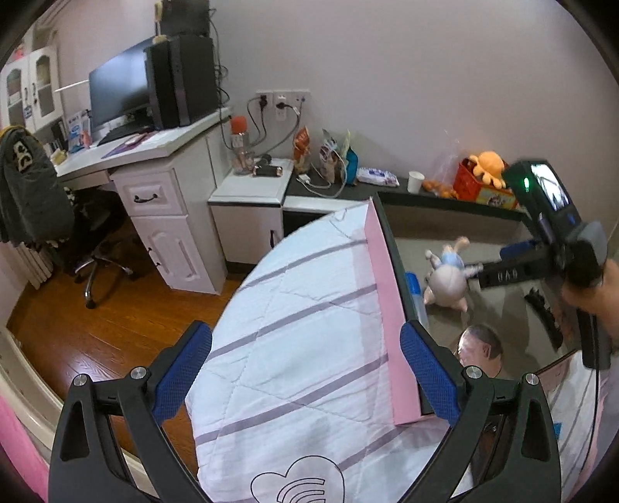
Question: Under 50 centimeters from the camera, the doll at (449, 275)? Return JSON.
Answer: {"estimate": true}

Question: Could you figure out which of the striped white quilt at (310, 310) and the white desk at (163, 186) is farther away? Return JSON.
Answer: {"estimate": "white desk"}

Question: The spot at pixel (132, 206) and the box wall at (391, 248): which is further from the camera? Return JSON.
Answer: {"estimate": "spot at pixel (132, 206)"}

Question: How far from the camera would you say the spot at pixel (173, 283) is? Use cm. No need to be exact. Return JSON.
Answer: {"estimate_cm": 104}

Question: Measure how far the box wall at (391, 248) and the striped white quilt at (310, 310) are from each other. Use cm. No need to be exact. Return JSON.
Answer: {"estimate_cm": 9}

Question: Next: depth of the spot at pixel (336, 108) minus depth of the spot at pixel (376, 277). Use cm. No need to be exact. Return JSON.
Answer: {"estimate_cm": 68}

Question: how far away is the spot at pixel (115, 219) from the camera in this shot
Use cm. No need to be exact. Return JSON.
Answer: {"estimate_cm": 96}

